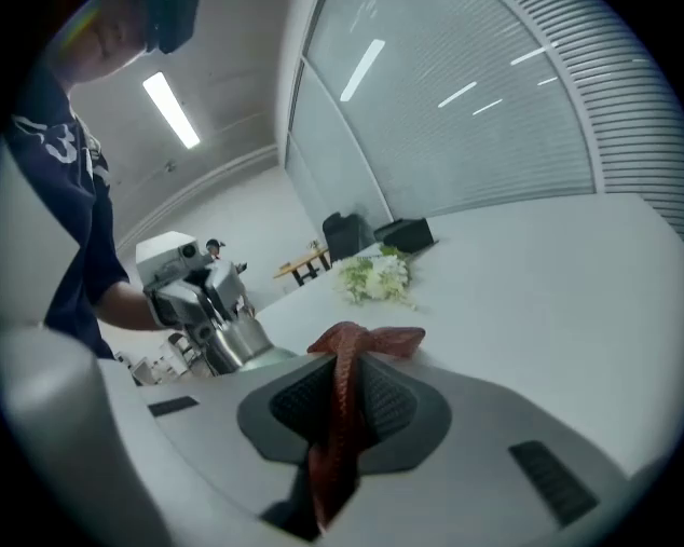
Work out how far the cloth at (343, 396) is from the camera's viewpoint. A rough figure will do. approximately 8 cm
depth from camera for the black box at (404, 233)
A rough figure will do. approximately 44 cm
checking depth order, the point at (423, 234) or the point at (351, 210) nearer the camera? the point at (423, 234)
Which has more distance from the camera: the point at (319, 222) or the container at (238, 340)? the point at (319, 222)
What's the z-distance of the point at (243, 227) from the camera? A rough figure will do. approximately 268 cm
